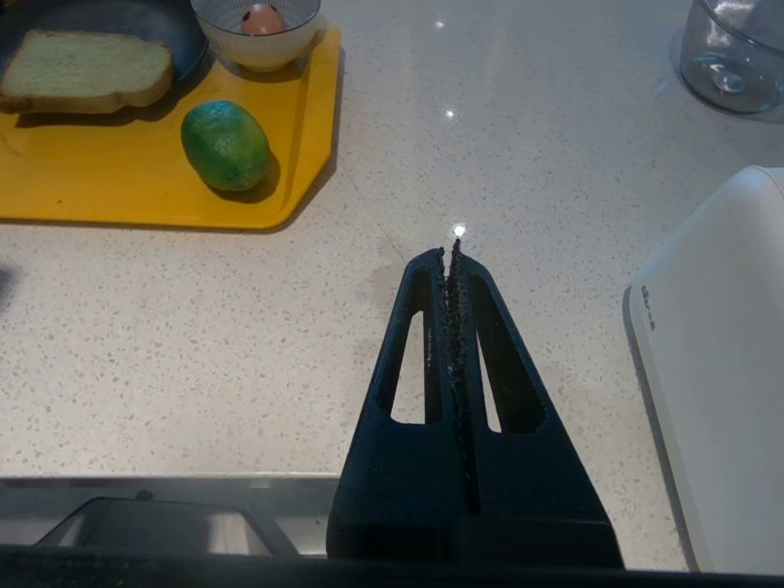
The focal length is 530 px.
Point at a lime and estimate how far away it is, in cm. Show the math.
Pixel: (222, 133)
Endpoints: (224, 101), (224, 189)
Span in the image = 189 - 101 = 88 px
Physical span ~ 6.5 cm
Distance from the camera = focal length * physical span / span in the image = 530 * 6.5 / 88 = 39.1 cm
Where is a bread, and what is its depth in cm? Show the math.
Pixel: (77, 72)
Endpoints: (3, 71), (173, 71)
Span in the image = 173 - 3 = 170 px
Physical span ~ 13.8 cm
Distance from the camera = focal length * physical span / span in the image = 530 * 13.8 / 170 = 43.0 cm
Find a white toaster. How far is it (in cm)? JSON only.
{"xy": [770, 303], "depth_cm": 25.3}
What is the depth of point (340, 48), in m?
0.526
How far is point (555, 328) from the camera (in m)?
0.381
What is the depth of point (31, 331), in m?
0.364
